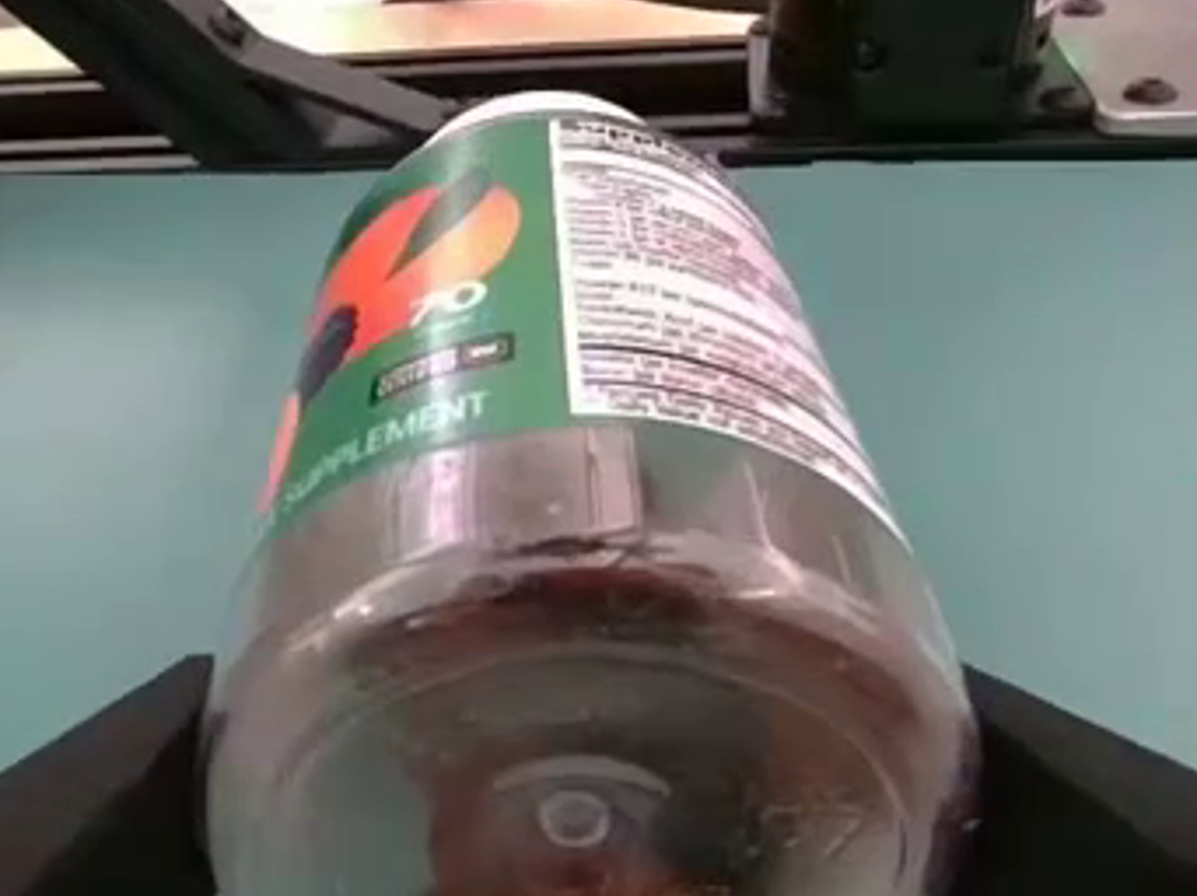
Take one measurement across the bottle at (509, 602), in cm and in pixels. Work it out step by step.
Real size ≈ 5.6 cm
Opposite edges: (208, 738), (860, 445)
Size in the image = √((860 - 208)² + (738 - 445)²) = 715 px
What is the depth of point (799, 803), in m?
0.079
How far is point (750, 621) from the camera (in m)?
0.072
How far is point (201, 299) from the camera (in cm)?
21.8
